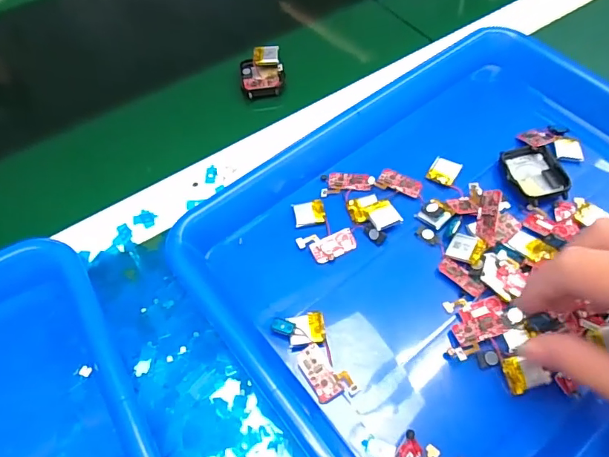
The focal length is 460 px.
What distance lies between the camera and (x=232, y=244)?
31.0 cm

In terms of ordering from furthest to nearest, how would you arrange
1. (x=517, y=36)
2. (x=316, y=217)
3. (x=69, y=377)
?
(x=517, y=36)
(x=316, y=217)
(x=69, y=377)

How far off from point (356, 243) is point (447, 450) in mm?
131

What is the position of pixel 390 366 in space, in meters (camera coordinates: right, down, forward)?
(0.049, 0.079, 0.265)

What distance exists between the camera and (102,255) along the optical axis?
0.31 meters

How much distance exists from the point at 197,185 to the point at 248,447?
0.18 meters

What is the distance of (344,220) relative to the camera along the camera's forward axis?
1.038 feet

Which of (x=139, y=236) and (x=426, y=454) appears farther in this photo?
(x=139, y=236)

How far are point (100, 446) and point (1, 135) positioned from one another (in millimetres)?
948

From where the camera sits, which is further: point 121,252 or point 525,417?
point 121,252

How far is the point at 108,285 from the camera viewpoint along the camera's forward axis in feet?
1.00

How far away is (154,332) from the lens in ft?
0.93

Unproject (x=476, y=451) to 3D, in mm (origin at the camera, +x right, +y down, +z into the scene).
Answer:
(91, 118, 245)

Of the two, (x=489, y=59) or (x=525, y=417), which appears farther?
(x=489, y=59)

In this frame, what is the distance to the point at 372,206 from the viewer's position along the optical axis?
315 mm

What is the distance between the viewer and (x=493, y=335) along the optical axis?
26.7 cm

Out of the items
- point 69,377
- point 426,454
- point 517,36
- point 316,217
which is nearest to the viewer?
point 426,454

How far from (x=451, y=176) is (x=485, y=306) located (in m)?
0.10

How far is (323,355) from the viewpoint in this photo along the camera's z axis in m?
0.27

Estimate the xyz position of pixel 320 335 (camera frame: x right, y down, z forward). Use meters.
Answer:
(0.009, 0.063, 0.272)

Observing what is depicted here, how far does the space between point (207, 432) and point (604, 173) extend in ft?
1.15

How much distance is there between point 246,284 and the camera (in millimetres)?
296

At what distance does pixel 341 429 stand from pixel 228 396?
66mm
